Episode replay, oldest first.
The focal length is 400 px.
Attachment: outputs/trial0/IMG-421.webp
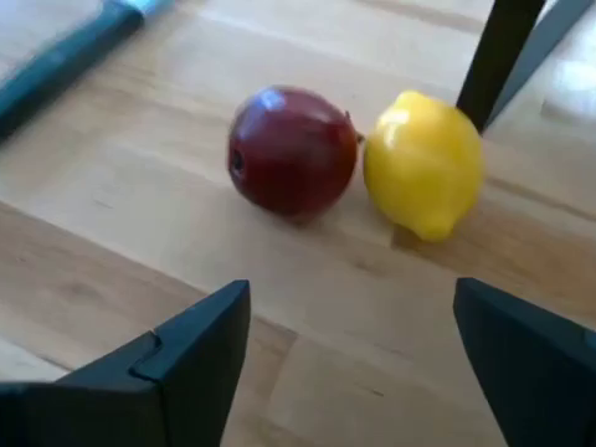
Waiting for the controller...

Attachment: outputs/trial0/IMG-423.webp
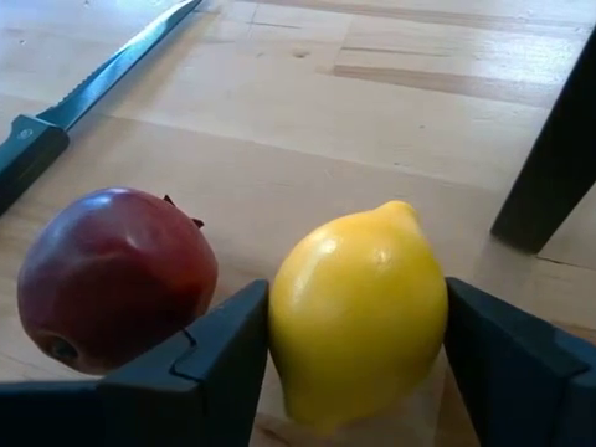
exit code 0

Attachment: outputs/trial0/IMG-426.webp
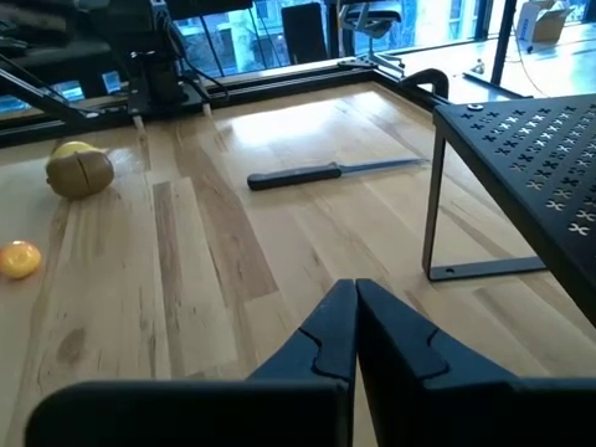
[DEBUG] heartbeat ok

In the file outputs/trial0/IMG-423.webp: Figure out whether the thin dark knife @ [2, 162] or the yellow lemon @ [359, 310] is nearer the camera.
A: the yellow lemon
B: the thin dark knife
A

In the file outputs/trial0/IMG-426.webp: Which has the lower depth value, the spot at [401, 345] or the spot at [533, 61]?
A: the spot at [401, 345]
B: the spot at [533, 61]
A

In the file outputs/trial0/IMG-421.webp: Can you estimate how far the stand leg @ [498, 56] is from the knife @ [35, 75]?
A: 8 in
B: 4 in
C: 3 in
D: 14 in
A

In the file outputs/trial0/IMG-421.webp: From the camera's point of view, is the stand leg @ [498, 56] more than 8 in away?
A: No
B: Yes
A

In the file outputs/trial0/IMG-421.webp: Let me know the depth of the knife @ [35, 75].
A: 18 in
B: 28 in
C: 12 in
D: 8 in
D

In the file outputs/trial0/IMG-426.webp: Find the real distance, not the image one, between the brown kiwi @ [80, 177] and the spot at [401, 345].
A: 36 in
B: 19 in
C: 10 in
B

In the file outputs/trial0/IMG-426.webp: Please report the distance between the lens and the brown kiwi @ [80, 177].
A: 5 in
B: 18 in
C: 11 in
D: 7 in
B

